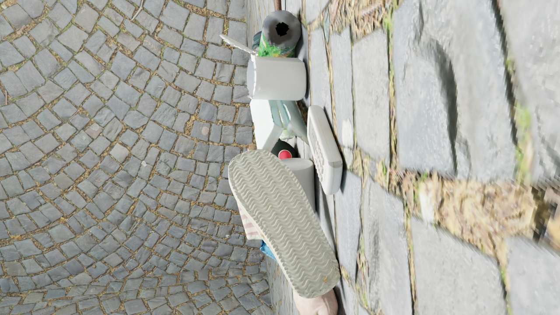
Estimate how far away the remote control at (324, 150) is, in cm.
57.1
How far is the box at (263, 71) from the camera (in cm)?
70.3
